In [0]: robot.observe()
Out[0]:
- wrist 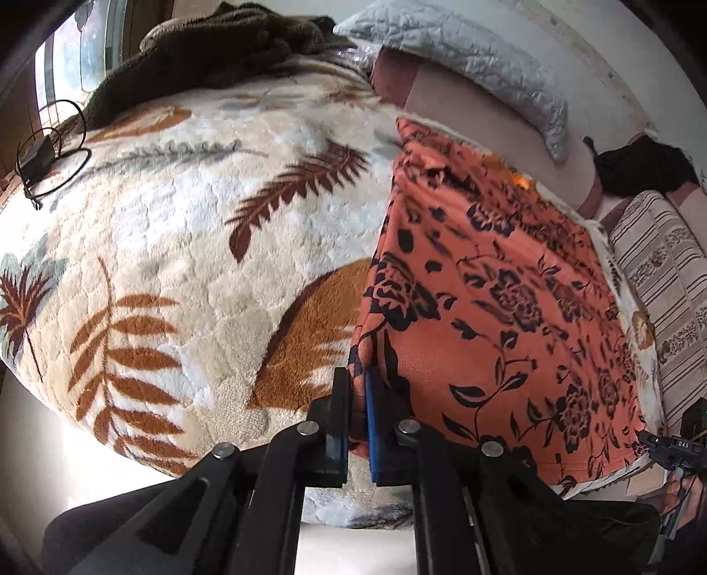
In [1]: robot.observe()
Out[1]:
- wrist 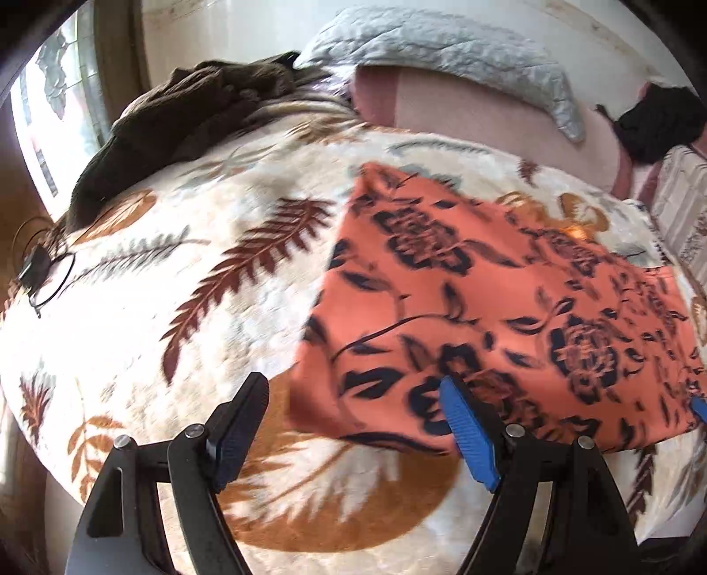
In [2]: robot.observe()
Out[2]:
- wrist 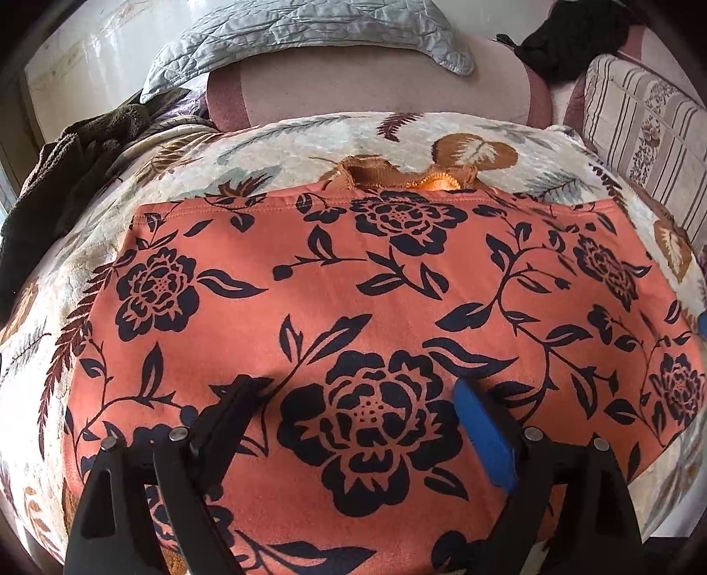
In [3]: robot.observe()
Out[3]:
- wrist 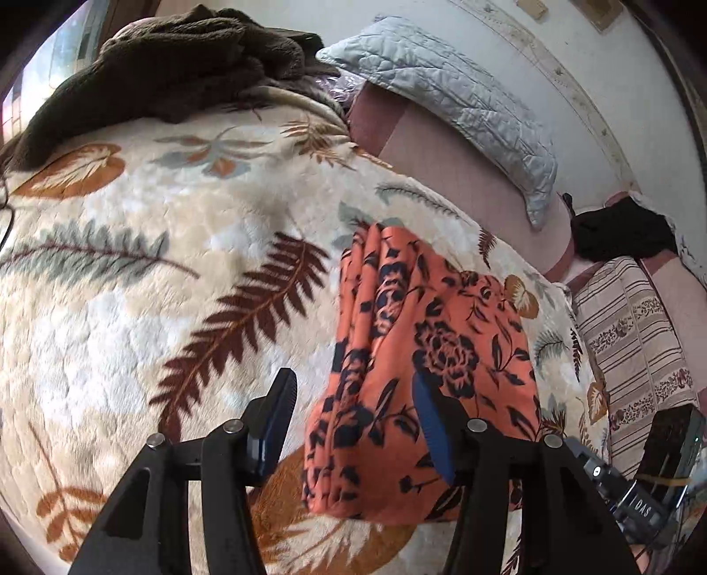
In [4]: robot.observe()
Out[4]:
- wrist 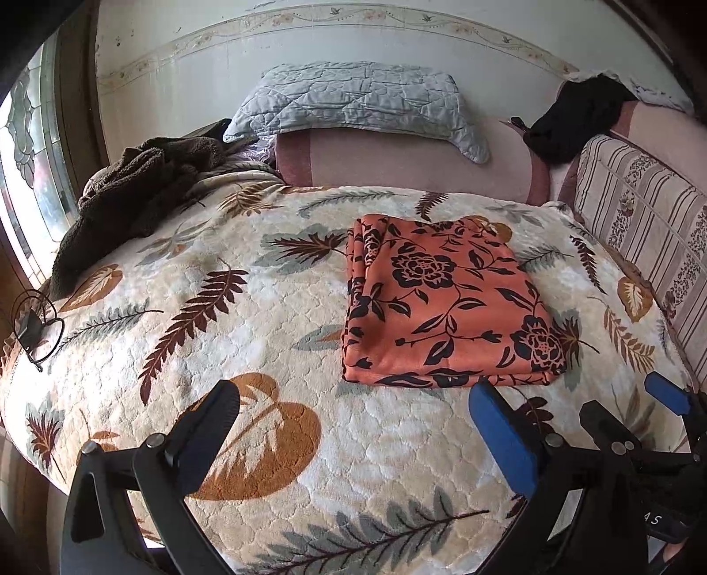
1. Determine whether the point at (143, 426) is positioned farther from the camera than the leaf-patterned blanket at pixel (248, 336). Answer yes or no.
no
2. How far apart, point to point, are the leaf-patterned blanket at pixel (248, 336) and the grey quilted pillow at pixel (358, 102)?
around 529 mm
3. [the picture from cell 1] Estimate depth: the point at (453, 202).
around 223 mm
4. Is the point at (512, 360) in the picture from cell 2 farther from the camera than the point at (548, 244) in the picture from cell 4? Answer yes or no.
no
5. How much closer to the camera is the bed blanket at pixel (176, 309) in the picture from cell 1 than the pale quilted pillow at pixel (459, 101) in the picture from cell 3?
206 mm
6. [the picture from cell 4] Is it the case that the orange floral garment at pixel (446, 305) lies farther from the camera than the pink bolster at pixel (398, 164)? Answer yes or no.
no
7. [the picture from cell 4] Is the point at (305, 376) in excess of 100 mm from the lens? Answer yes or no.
yes
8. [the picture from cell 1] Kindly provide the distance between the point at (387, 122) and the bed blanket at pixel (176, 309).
around 560 mm
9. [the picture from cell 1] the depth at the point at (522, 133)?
around 427 mm
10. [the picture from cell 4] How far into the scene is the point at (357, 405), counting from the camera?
around 227 mm
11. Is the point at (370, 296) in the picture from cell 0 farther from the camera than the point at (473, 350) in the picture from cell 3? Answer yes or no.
no
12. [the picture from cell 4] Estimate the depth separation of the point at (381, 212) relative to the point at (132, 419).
around 316 mm
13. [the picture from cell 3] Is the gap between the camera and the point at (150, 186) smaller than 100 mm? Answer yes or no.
no
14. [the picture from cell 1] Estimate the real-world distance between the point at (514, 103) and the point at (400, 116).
around 265 mm
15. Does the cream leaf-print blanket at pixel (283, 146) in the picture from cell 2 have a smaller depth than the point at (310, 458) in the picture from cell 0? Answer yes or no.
no
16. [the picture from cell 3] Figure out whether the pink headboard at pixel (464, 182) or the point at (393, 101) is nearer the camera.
the point at (393, 101)
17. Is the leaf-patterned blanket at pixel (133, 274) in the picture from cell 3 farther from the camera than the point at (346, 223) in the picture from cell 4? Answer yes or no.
no
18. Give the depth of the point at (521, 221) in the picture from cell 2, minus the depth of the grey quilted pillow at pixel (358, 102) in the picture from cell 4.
-307 mm
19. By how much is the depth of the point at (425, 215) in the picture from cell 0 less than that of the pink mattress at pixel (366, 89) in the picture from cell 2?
147 mm
